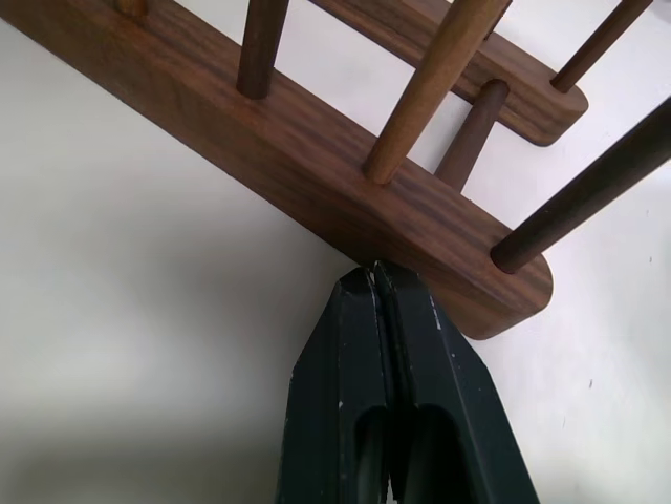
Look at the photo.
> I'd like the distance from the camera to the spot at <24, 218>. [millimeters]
92 millimeters.
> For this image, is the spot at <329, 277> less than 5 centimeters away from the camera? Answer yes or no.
No.
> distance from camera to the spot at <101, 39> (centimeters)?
10.3 centimeters.
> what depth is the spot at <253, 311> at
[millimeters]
97 millimeters.
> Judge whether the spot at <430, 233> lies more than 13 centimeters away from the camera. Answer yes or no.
No.
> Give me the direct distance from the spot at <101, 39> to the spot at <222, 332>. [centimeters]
7.9 centimeters.
